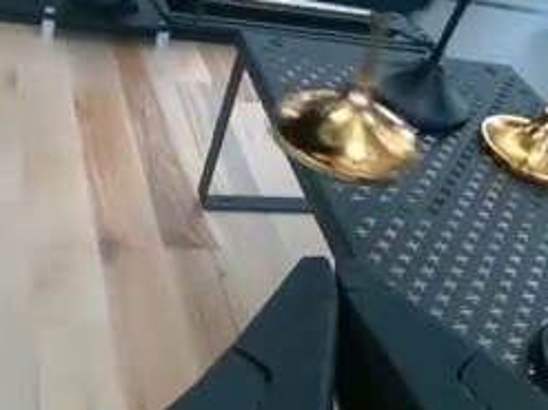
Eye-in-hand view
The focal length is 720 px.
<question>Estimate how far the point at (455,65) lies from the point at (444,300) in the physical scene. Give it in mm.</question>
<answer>241 mm</answer>
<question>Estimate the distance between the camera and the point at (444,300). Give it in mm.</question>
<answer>312 mm</answer>
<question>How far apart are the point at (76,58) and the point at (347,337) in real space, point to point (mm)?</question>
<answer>593 mm</answer>
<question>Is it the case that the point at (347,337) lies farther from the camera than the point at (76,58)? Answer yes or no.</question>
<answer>no</answer>
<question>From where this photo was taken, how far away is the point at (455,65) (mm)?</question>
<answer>501 mm</answer>
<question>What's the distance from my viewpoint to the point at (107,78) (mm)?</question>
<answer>621 mm</answer>
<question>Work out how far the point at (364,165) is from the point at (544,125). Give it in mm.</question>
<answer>184 mm</answer>
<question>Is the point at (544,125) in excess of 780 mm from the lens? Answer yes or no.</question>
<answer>no</answer>
